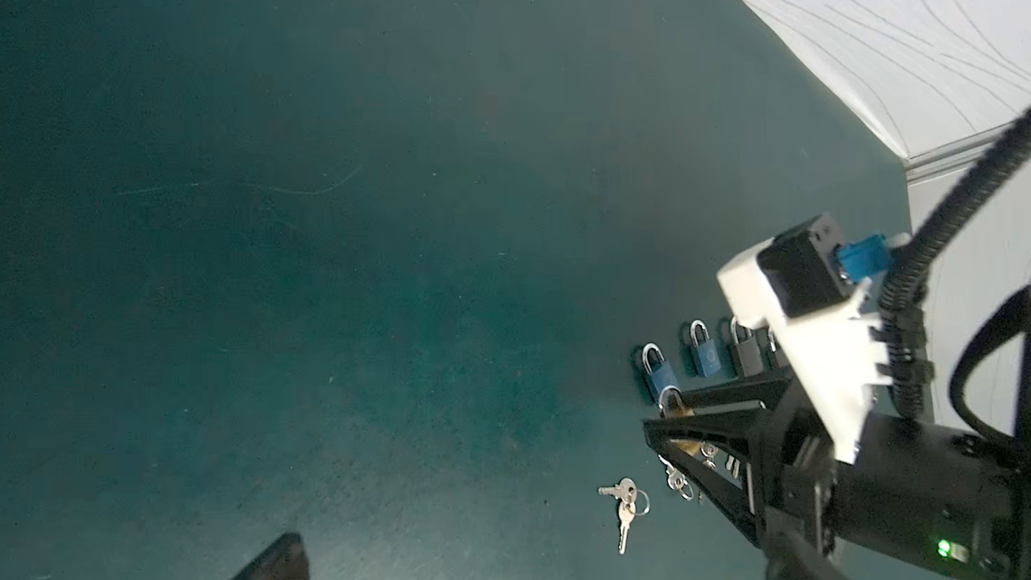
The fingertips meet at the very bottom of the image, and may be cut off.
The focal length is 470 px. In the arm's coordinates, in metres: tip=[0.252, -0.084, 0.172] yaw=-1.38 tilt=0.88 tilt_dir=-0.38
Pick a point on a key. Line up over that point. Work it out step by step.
Key: pixel (628, 507)
Going straight down, the gripper lands at: (342, 481)
Offset right in the picture ~ 0.189 m
Offset up in the picture ~ -0.029 m
Picture right, in the arm's axes = (cos(yaw), sin(yaw)) = (cos(-1.38), sin(-1.38)) = (0.190, -0.982)
Picture up, in the arm's axes = (-sin(yaw), cos(yaw)) = (0.982, 0.190)
Move = offset right * picture right + offset up * picture up = 0.189 * (0.190, -0.982) + (-0.029) * (0.982, 0.190) = (0.007, -0.191) m
Goal = tip + move = (0.252, -0.084) + (0.007, -0.191) = (0.259, -0.275) m
Distance to move = sqrt(0.007**2 + (-0.191)**2) = 0.191 m
Lined up before moving (within 0.02 m)? 0.191 >= 0.02, so no
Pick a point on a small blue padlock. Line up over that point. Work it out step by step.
Small blue padlock: pixel (703, 344)
Going straight down, the gripper lands at: (342, 481)
Offset right in the picture ~ 0.276 m
Offset up in the picture ~ 0.082 m
Picture right, in the arm's axes = (cos(yaw), sin(yaw)) = (cos(-1.38), sin(-1.38)) = (0.190, -0.982)
Picture up, in the arm's axes = (-sin(yaw), cos(yaw)) = (0.982, 0.190)
Move = offset right * picture right + offset up * picture up = 0.276 * (0.190, -0.982) + 0.082 * (0.982, 0.190) = (0.133, -0.255) m
Goal = tip + move = (0.252, -0.084) + (0.133, -0.255) = (0.385, -0.339) m
Distance to move = sqrt(0.133**2 + (-0.255)**2) = 0.288 m
Lined up before moving (within 0.02 m)? 0.288 >= 0.02, so no
